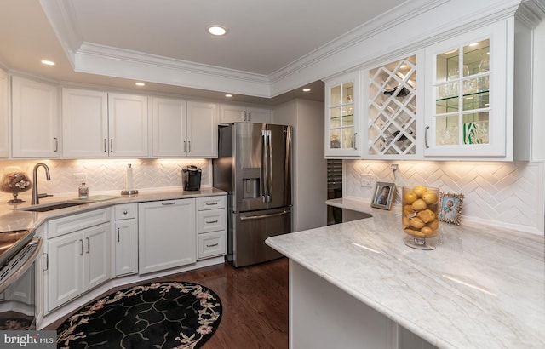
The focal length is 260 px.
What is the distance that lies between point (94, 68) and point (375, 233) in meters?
2.99

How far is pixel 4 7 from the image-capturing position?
4.94 feet

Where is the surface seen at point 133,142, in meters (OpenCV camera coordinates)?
(-1.72, -0.40, 3.22)

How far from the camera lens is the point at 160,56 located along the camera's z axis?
286 cm

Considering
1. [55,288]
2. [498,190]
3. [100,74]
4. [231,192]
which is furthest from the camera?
[231,192]

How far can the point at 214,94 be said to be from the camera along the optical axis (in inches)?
137

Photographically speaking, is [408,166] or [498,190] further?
[408,166]

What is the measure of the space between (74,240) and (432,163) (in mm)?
3189

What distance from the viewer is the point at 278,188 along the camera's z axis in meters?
3.62

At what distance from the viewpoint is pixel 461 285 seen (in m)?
0.98

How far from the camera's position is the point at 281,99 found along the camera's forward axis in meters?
3.76

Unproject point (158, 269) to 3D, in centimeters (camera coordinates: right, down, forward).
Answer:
(-134, 112, 305)

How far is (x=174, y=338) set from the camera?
2.00m

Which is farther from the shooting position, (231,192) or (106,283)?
(231,192)

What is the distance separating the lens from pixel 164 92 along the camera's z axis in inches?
132

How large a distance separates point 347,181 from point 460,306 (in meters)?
2.15

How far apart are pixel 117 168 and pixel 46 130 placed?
0.83 meters

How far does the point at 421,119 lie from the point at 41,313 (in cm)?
329

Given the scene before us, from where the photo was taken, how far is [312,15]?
2.08m

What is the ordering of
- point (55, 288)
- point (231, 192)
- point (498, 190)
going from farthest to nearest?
point (231, 192) → point (55, 288) → point (498, 190)

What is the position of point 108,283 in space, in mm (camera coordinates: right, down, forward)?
(-1761, 1176, 2791)

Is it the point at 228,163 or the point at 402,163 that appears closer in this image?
the point at 402,163

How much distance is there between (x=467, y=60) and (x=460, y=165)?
29.1 inches
